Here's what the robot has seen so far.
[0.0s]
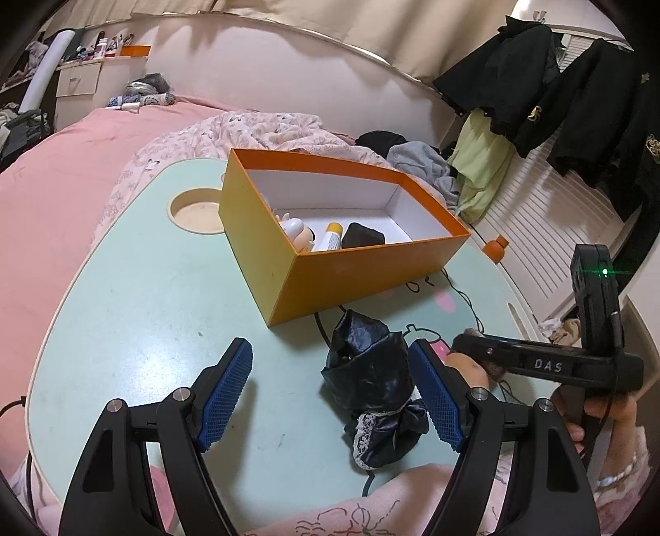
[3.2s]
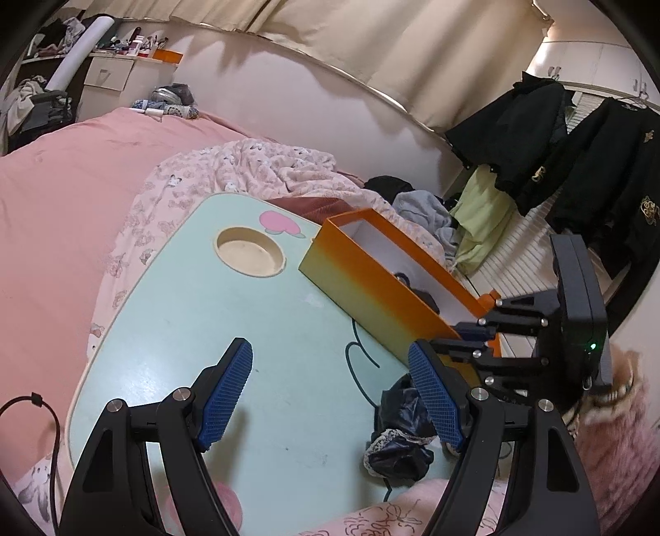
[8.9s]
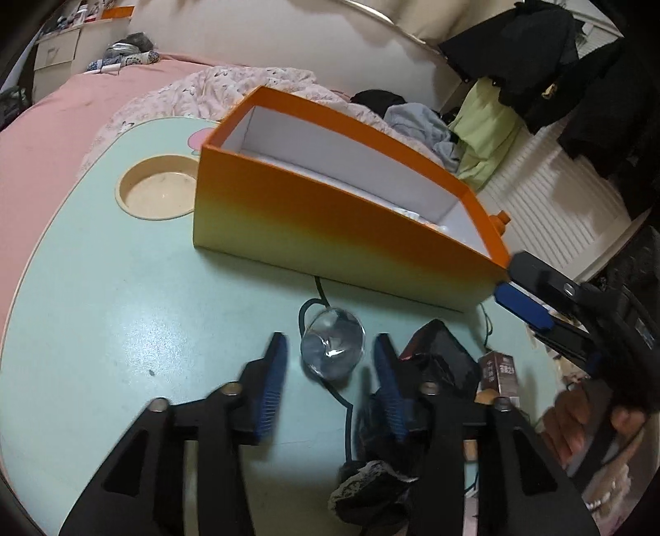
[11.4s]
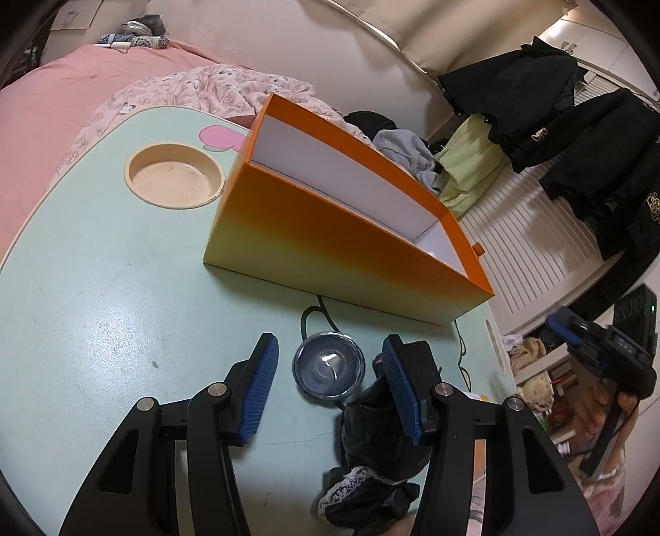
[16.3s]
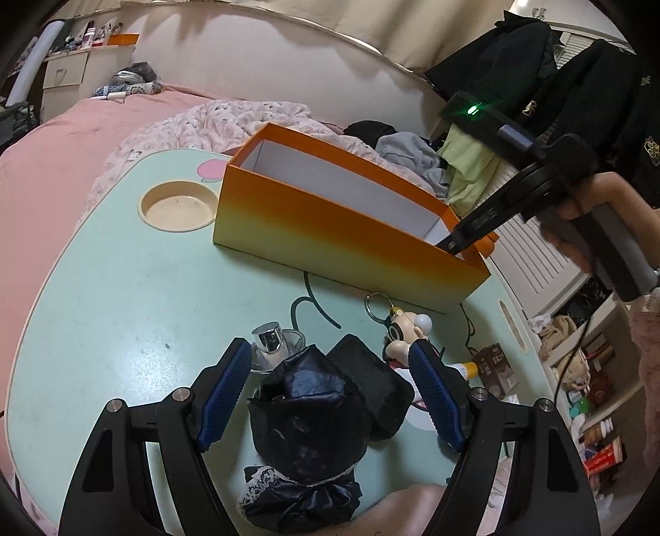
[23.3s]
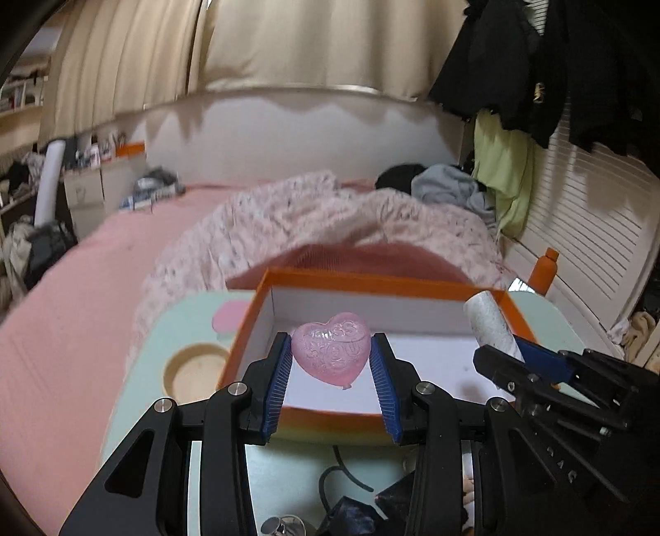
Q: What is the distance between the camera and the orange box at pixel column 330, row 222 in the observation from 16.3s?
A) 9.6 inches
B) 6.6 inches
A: B)
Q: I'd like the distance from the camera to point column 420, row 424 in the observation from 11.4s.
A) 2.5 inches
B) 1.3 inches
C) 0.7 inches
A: A)
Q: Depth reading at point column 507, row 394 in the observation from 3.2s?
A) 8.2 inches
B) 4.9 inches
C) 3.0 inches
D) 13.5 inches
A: B)
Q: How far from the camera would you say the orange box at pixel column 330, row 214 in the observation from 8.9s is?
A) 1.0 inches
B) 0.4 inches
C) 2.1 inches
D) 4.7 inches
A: D)
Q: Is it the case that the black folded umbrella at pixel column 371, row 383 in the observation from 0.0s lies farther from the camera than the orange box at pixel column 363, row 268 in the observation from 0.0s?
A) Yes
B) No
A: B)
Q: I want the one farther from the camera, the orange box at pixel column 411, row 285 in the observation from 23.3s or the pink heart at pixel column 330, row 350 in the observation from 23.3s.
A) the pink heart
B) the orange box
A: B)
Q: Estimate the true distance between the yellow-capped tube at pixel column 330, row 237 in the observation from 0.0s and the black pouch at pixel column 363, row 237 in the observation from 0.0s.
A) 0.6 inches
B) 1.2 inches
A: B)
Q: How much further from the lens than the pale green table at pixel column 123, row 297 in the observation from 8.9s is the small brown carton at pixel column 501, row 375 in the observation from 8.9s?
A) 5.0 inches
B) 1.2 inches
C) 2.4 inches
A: C)
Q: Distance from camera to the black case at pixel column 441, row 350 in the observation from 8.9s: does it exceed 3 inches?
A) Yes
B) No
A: A)
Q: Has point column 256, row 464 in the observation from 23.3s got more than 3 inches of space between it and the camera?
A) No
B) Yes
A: B)
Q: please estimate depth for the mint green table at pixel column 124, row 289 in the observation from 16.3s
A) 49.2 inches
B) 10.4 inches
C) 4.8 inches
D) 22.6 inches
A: C)
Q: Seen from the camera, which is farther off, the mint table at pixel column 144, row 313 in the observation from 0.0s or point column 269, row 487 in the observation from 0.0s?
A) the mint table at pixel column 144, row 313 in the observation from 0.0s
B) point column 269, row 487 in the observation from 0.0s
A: A)
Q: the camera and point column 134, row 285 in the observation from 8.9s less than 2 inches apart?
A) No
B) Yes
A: A)
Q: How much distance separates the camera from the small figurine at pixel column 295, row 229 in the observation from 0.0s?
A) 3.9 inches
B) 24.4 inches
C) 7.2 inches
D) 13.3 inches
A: C)
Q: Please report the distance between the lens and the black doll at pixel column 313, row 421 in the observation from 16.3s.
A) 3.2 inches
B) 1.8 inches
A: A)
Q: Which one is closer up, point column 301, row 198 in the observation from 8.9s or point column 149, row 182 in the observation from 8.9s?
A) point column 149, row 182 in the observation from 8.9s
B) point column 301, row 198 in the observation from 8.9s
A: B)
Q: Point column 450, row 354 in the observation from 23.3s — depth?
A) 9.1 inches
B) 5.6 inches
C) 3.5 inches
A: A)
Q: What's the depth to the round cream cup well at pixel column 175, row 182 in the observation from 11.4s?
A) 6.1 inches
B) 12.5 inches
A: A)
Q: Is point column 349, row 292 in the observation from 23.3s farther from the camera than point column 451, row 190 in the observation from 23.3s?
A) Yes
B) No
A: B)
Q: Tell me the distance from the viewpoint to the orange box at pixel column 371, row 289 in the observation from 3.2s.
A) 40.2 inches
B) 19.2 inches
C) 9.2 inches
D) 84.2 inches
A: C)
